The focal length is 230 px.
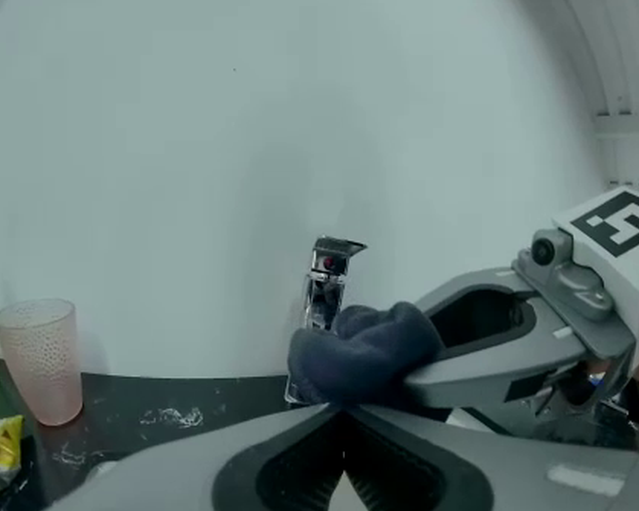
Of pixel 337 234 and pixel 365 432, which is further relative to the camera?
pixel 337 234

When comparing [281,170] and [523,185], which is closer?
[281,170]

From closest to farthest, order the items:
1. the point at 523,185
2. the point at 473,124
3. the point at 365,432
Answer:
the point at 365,432 → the point at 473,124 → the point at 523,185

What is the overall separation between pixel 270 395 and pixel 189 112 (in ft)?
1.08

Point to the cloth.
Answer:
[363,350]

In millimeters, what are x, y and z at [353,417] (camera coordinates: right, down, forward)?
(14, 71, 85)

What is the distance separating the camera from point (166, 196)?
23.0cm

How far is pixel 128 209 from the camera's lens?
21.4 cm

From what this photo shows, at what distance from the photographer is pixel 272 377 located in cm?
25.0

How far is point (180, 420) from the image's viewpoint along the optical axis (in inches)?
6.51

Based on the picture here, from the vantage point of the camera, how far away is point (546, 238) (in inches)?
4.19

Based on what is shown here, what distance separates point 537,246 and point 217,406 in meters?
0.30

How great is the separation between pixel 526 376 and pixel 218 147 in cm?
32.7

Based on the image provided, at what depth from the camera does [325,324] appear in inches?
8.80

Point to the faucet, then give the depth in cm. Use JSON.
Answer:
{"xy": [327, 284], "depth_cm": 22.5}

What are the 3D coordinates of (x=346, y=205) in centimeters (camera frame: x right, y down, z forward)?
(3.7, -6.9, 31.5)

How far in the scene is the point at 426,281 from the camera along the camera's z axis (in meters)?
0.38

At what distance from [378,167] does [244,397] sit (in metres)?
0.35

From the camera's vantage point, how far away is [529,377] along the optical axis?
0.07 metres
